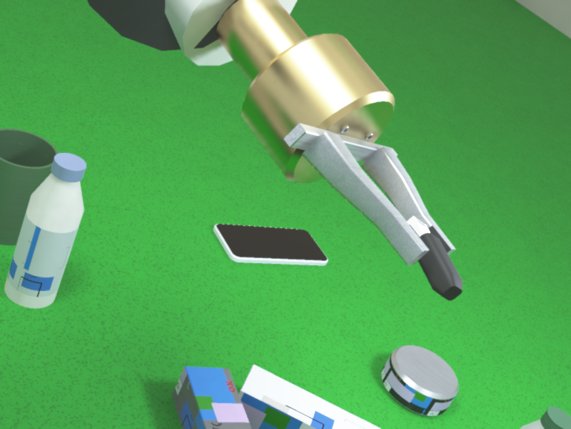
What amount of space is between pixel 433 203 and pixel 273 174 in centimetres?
31.5

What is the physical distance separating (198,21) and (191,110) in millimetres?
917

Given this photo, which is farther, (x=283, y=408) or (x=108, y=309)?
(x=108, y=309)

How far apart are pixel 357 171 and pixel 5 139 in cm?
60.4

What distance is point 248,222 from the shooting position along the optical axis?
113.6 centimetres

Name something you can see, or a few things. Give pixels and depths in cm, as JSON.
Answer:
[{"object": "mug", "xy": [20, 177], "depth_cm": 85.2}, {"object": "plug", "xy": [437, 264], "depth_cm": 41.2}]

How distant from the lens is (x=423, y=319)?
43.53 inches

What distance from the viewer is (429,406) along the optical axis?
0.920 m

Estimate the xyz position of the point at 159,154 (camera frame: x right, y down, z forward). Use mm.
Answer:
(-181, -86, 1198)

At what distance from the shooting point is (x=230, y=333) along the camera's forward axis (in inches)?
36.21

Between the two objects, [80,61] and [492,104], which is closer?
[80,61]

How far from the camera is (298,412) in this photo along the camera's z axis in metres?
0.797

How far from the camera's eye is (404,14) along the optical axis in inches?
100.92

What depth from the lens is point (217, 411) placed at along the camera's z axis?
0.752 meters

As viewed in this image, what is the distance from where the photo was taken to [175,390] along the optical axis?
0.798 meters

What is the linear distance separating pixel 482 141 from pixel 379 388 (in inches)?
39.60

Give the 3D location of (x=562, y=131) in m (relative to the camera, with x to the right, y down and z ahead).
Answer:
(0.715, -0.215, 2.157)

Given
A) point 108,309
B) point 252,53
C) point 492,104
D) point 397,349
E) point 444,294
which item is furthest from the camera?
point 492,104
